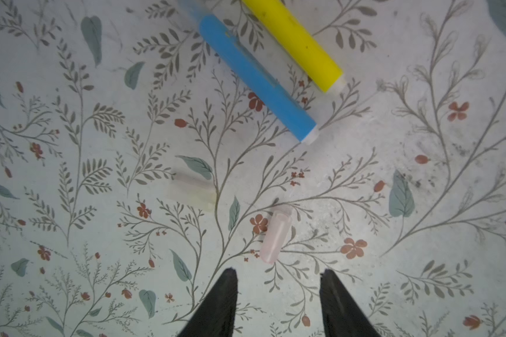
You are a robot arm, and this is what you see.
The yellow pen at [295, 43] within 30 cm of the fingers' ends?
[A] No [B] Yes
-> B
The blue pen at [258, 79]: left or right of the hand?
[A] left [B] right
-> A
Where is the blue pen at [258, 79] vertically relative to where my hand is pointing, in the wrist camera image?
[A] 7.8 cm up [B] 7.8 cm down
-> A
